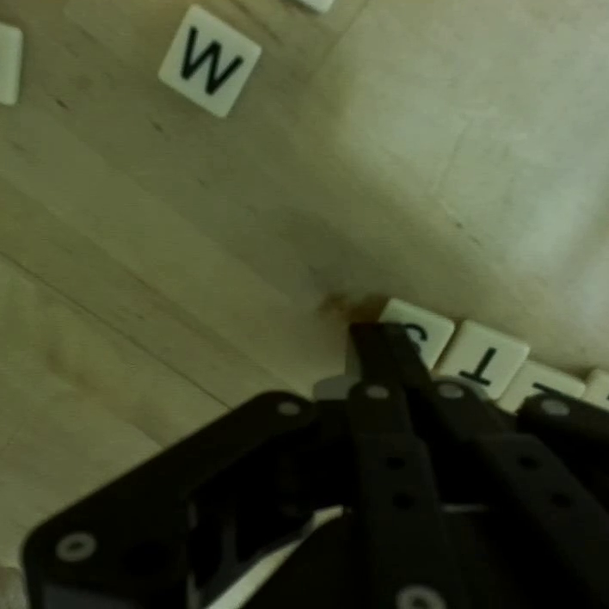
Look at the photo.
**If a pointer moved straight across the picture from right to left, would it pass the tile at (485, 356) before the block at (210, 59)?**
Yes

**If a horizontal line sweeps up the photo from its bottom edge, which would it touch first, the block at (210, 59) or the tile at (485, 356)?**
The tile

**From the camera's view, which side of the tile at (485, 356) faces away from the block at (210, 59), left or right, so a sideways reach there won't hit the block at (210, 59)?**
Right

